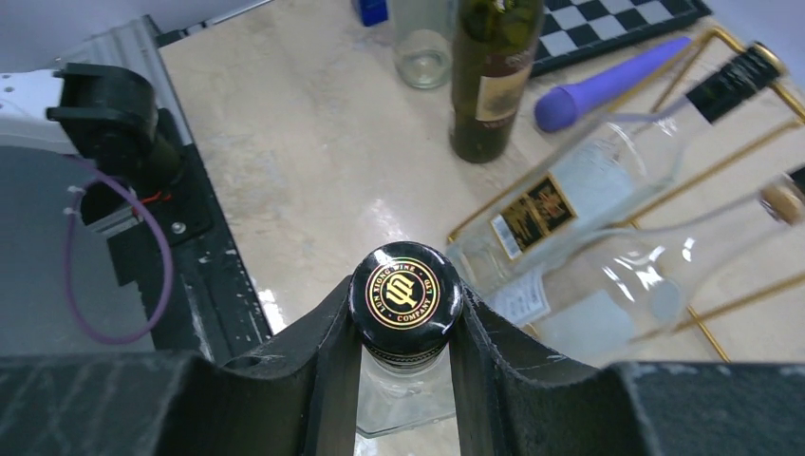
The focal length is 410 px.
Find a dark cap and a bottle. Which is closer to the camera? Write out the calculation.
Dark cap: at (406, 298), depth ≈ 10.3 cm
Bottle: at (498, 26), depth ≈ 31.9 cm
Comparison: 10.3 < 31.9
Closer to the camera: dark cap
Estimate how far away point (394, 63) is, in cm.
53.3
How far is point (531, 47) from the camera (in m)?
0.339
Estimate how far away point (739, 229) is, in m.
0.247
